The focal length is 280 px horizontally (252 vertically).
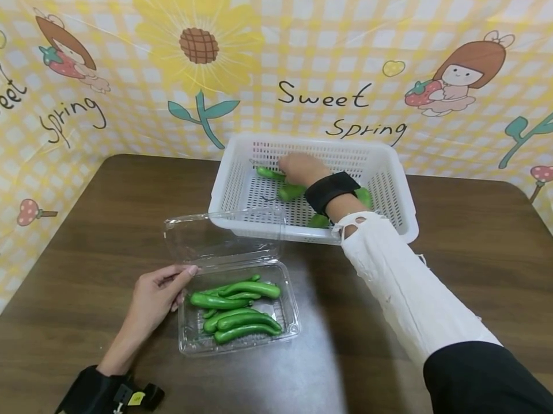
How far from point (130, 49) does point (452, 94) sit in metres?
0.528

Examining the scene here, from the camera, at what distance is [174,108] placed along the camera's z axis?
1.683 feet

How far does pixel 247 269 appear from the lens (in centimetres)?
48.8

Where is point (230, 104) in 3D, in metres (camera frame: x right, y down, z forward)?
(-0.086, -0.212, 0.520)

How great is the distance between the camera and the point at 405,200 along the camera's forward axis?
0.510 metres

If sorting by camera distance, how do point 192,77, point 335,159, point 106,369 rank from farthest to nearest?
point 335,159 → point 192,77 → point 106,369

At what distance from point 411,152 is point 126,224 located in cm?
63.9

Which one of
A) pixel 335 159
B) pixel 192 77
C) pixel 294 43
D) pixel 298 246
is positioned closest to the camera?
pixel 294 43

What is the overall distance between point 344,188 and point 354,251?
0.123 meters

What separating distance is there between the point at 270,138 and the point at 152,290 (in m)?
0.409

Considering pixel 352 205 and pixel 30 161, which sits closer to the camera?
pixel 352 205

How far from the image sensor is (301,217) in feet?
1.958

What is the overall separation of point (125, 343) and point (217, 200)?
0.854ft

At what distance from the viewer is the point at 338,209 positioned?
0.415 meters

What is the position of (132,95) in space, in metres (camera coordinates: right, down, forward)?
(-0.257, -0.221, 0.489)

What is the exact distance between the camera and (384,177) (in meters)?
0.588

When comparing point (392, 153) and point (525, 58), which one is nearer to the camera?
point (525, 58)

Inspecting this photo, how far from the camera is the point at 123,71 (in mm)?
449

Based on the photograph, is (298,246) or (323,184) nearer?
(323,184)

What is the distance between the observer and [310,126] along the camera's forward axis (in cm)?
57.2

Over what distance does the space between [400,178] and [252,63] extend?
0.347 meters

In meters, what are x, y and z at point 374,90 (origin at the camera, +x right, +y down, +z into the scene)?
(0.164, -0.217, 0.478)

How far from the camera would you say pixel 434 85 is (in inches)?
18.96
